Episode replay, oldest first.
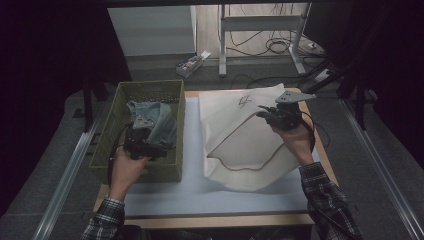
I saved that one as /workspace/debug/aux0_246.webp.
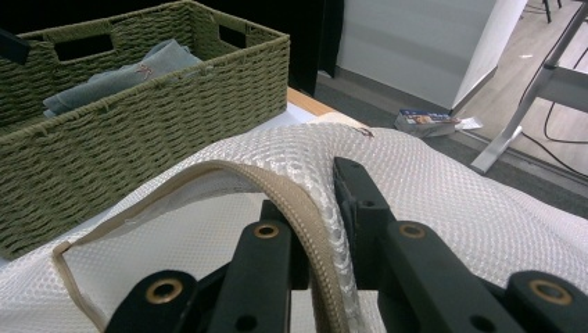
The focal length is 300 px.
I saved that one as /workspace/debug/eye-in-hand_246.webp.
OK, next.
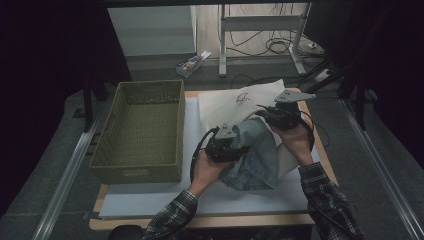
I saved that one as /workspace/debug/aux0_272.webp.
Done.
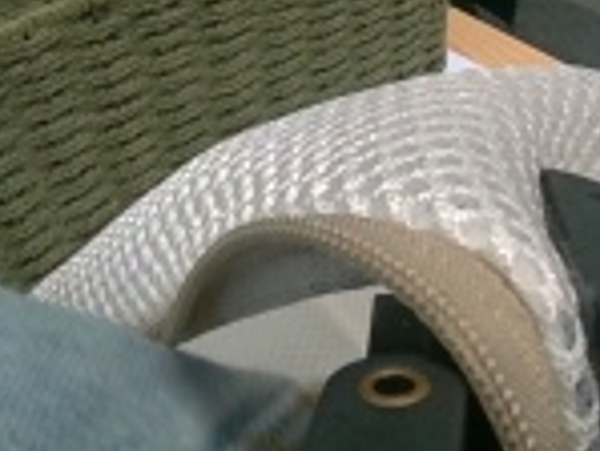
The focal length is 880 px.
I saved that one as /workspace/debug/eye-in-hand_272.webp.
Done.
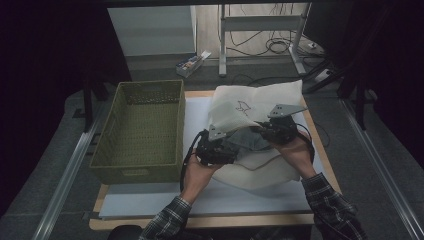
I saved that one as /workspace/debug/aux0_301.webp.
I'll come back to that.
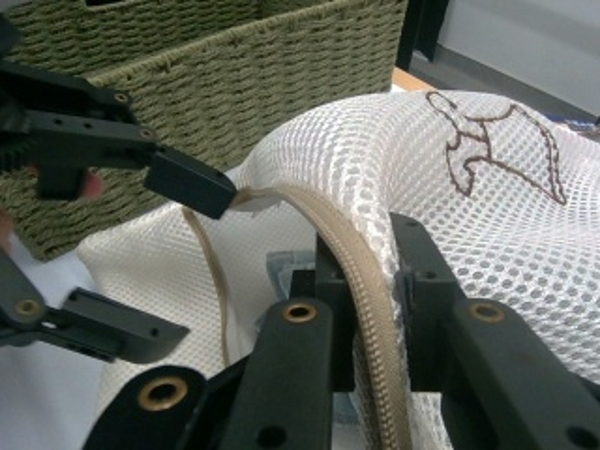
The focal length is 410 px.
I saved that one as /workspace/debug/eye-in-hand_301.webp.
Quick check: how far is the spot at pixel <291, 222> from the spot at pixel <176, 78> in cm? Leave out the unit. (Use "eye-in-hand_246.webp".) 28.8
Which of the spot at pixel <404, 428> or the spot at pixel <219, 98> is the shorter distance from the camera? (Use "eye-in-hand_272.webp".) spot at pixel <404, 428>
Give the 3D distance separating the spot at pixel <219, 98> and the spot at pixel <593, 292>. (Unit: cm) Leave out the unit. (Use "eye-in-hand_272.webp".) 31.6
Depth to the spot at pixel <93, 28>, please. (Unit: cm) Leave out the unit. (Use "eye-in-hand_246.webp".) 44.5
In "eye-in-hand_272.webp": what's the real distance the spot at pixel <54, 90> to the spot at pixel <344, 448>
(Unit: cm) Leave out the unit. 29.2
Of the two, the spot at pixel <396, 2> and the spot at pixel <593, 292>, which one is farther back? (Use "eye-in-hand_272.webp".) spot at pixel <396, 2>
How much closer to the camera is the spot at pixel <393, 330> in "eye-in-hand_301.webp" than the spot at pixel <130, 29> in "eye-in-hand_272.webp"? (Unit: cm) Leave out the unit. 26.4
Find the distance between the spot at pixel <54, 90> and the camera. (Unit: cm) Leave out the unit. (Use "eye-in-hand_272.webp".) 33.5
